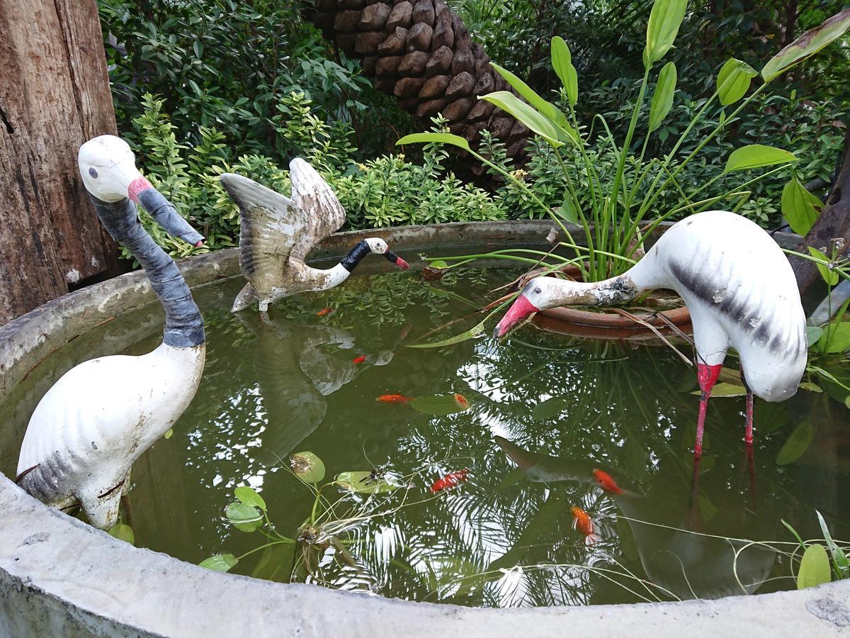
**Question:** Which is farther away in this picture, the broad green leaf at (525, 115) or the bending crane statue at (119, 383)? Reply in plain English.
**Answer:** When the broad green leaf at (525, 115) and the bending crane statue at (119, 383) are compared by camera distance, the farther is the broad green leaf.

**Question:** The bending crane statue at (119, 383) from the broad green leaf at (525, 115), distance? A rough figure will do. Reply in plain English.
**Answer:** The direct distance between the bending crane statue at (119, 383) and the broad green leaf at (525, 115) works out to 92 centimeters.

